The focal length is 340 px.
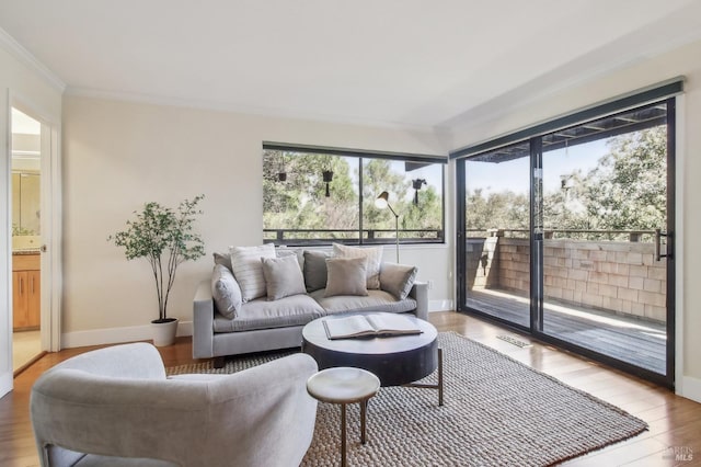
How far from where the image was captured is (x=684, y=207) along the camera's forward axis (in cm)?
236

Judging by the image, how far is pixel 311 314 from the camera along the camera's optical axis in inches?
118

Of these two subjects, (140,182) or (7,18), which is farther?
(140,182)

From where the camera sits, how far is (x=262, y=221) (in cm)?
389

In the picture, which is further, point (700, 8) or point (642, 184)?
point (642, 184)

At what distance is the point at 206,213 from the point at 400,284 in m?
2.19

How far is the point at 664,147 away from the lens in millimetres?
2529

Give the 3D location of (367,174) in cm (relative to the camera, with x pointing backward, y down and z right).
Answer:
(-441, -76, 22)

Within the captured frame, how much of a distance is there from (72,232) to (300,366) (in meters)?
3.32

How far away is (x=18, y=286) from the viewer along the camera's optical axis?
147 inches

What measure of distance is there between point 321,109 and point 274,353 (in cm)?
265

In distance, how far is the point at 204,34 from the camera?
237cm

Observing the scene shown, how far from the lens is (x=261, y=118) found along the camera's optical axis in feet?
12.8

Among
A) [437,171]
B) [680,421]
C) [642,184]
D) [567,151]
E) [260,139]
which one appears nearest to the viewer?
[680,421]

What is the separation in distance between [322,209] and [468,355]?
2276 millimetres

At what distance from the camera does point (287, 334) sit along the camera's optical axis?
2.95 metres

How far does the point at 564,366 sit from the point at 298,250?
106 inches

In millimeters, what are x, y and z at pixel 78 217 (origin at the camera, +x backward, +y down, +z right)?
(-3295, -153, -2626)

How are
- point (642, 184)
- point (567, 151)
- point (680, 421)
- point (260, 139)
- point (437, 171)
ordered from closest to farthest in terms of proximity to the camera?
point (680, 421)
point (642, 184)
point (567, 151)
point (260, 139)
point (437, 171)

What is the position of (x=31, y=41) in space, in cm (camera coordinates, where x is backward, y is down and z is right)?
(-246, -139, -230)

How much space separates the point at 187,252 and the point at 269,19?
2.40 metres

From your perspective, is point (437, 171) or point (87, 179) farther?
point (437, 171)

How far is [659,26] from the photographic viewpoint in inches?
88.7
